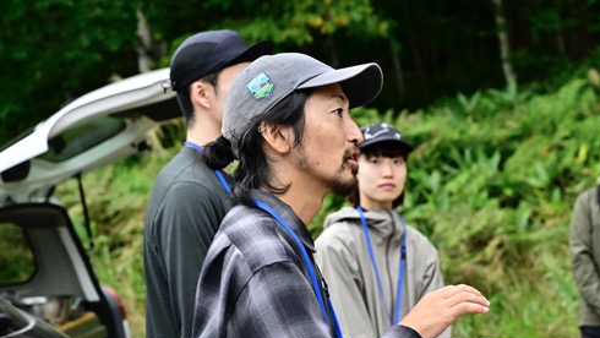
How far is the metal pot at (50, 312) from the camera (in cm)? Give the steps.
Endpoints: (19, 304), (74, 304)
True span ~ 30.6 cm
Span in the image = 74 - 19 = 55 px
Focal length ~ 1120 px
Distance = focal length * true span / span in the image = 1120 * 30.6 / 55 = 623.1 cm
